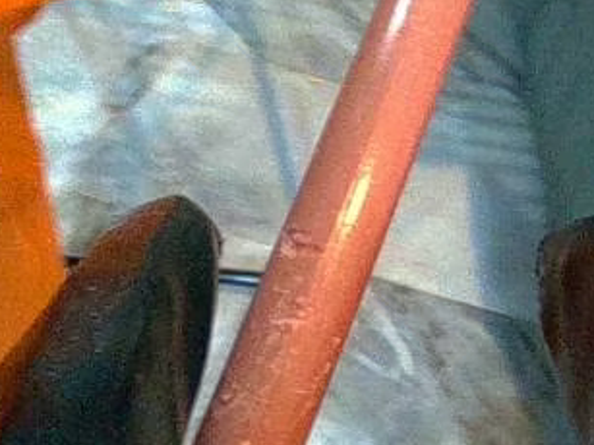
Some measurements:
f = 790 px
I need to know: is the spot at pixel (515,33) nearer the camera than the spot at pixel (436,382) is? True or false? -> False
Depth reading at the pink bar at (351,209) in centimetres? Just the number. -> 9.8
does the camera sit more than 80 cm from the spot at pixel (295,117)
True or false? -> True
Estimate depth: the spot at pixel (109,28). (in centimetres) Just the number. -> 106.5
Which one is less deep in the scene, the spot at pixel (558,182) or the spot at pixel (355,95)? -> spot at pixel (355,95)
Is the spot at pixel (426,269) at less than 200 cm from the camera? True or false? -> True
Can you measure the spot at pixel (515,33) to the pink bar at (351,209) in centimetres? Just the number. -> 111.2
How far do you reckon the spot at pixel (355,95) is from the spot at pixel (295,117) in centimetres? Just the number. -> 94.1
